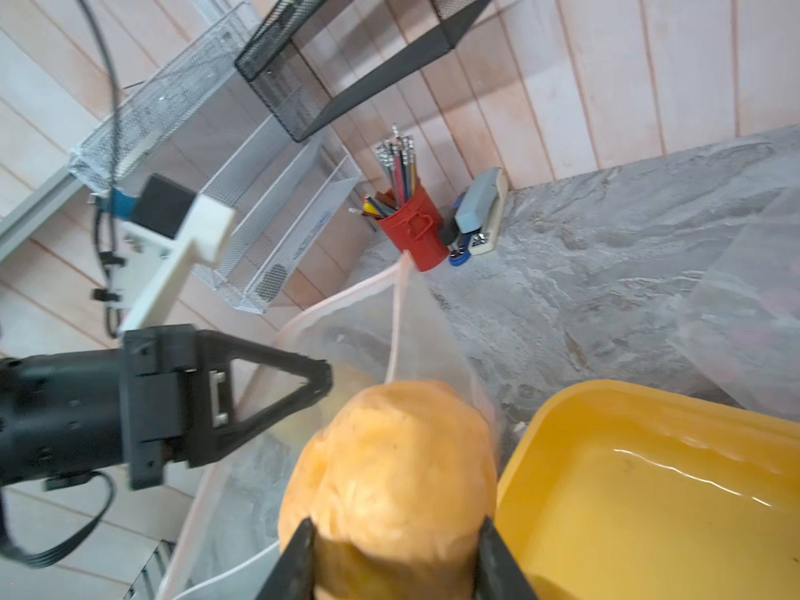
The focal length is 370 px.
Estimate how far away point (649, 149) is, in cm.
48.3
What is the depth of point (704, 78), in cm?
40.5
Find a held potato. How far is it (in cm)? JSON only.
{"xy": [391, 493], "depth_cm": 7.5}
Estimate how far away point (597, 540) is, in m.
0.277
